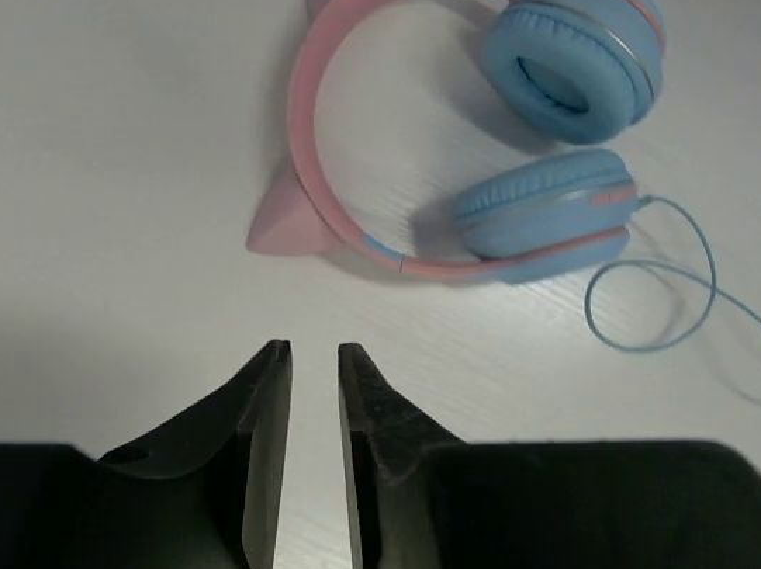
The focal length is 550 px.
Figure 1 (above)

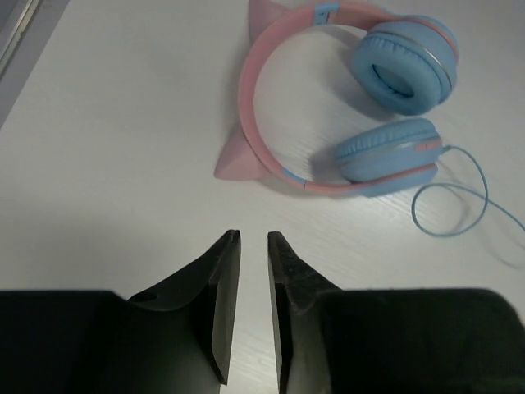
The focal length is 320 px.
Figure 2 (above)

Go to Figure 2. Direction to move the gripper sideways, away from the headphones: left.
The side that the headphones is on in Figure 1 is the right.
